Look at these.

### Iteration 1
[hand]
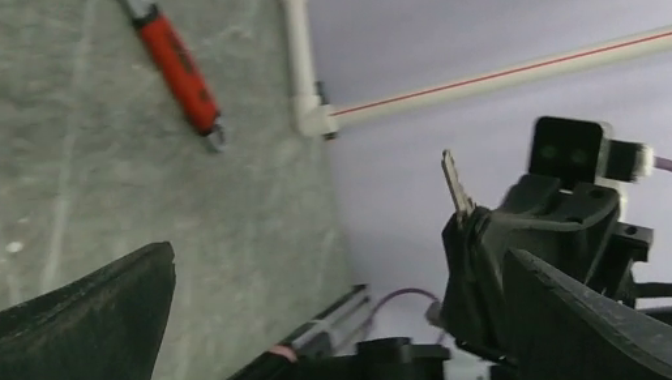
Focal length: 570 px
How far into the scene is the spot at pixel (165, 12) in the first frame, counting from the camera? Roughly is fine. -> roughly 467 millimetres
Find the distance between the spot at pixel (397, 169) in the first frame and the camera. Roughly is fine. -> roughly 807 millimetres

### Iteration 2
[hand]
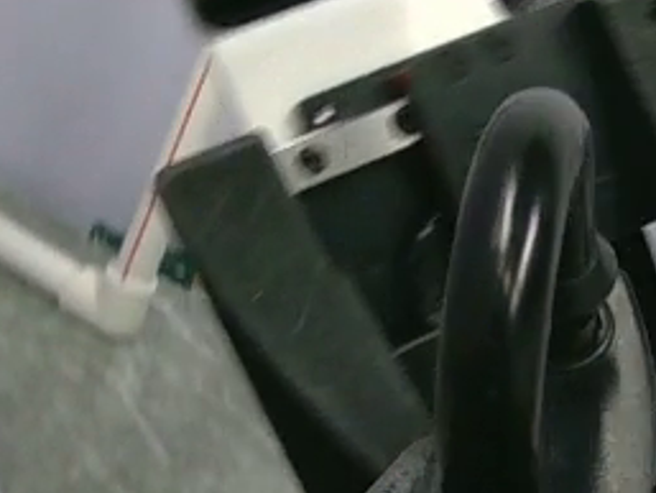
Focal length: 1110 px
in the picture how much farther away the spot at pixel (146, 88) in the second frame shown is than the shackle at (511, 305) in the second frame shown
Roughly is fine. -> roughly 804 millimetres
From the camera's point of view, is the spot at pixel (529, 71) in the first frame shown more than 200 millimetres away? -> yes
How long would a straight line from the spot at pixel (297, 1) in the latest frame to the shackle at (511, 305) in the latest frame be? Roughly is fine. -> roughly 142 millimetres
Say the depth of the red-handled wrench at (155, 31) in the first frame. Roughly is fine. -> roughly 428 millimetres
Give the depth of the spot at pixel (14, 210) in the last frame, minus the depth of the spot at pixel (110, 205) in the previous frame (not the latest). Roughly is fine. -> 517 millimetres
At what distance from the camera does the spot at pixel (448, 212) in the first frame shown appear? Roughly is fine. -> roughly 789 millimetres
